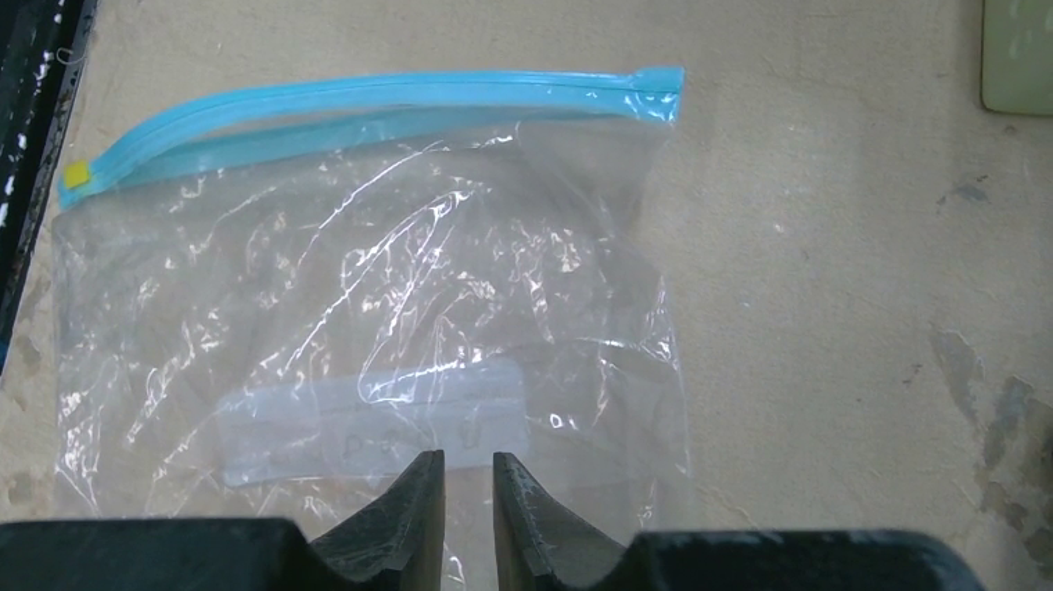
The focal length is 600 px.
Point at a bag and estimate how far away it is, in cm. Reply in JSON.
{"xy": [360, 292], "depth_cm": 24.0}
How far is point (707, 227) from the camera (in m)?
0.229
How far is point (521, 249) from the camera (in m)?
0.236
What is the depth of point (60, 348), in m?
0.252
